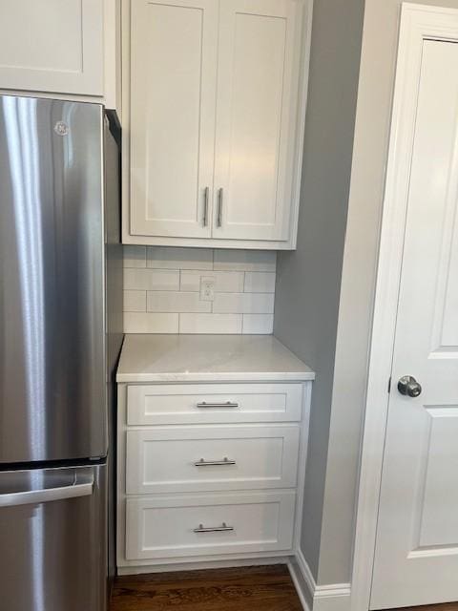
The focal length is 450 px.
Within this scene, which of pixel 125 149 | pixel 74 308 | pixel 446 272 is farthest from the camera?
pixel 125 149

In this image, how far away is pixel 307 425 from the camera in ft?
5.75

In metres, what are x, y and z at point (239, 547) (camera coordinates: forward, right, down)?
(1.80, 0.04, 0.96)

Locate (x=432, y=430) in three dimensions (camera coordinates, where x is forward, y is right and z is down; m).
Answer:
(1.60, 0.72, 0.44)

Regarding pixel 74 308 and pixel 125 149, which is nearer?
pixel 74 308

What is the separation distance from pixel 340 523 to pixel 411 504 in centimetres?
27

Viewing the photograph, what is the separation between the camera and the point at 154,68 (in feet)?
5.80

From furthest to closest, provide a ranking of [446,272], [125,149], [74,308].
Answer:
[125,149] > [446,272] > [74,308]

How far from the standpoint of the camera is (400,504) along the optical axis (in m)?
1.62

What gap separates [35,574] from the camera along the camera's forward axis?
1.35m

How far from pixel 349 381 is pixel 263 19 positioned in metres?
1.44

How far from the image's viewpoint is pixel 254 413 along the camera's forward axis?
1.73 meters

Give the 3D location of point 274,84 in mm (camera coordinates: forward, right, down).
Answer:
(1854, 185, -903)

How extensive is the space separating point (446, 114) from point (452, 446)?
1.13m

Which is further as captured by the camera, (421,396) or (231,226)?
(231,226)

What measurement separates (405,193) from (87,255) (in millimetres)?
998

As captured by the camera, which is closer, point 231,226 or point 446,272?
point 446,272

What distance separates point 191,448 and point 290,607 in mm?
705

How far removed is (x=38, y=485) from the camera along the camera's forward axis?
133 cm

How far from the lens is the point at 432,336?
1.54 metres

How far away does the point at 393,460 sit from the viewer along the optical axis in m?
1.59

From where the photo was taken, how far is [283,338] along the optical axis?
2.13 meters

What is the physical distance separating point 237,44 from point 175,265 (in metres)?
0.99
